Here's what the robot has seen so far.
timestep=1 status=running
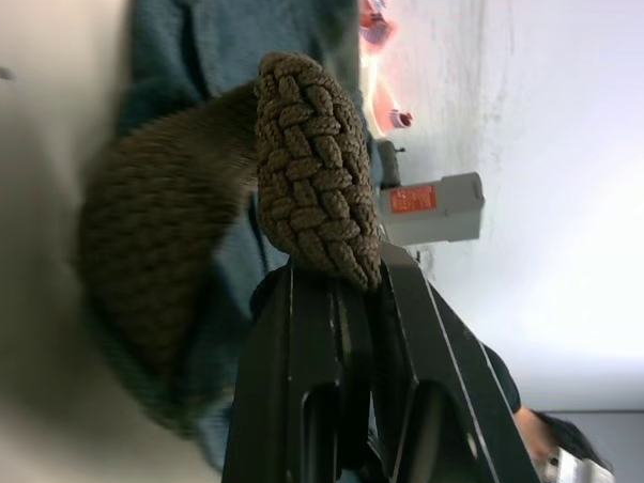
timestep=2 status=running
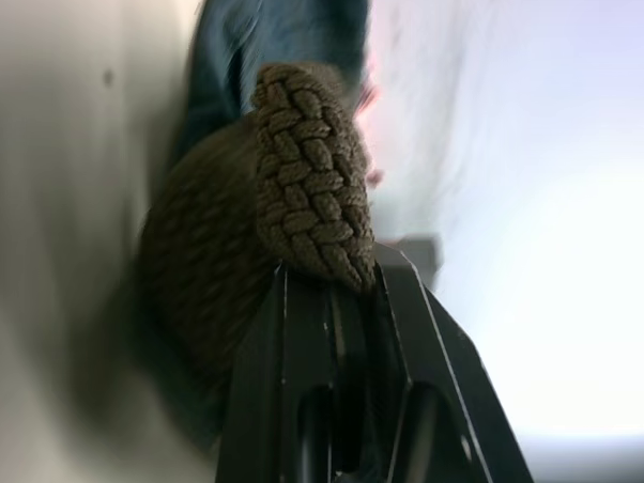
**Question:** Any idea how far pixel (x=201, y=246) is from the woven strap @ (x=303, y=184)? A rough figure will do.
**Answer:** ~3 cm

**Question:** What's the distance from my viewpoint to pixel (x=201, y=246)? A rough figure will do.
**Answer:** ~9 cm

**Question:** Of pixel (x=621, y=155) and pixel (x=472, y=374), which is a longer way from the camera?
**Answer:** Pixel (x=621, y=155)

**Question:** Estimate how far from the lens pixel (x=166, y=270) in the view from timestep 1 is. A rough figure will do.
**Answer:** ~9 cm

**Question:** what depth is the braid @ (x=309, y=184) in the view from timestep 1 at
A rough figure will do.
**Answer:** ~7 cm

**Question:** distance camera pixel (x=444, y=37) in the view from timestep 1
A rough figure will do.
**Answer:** ~65 cm

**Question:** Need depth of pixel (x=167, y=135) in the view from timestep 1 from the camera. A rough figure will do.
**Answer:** ~11 cm

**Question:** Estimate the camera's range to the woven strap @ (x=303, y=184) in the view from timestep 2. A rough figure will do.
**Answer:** ~7 cm

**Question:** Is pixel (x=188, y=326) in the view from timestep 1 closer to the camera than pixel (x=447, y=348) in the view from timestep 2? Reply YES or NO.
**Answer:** NO

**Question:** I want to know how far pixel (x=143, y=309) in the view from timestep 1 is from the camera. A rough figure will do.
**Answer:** ~9 cm

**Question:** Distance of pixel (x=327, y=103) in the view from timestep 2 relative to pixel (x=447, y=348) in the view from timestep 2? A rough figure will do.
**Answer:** ~5 cm

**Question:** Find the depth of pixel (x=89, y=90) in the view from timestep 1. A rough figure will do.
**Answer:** ~10 cm

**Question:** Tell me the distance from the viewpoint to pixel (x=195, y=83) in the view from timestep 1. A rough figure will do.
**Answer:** ~14 cm

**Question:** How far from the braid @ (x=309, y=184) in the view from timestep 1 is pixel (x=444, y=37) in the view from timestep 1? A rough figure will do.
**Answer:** ~68 cm

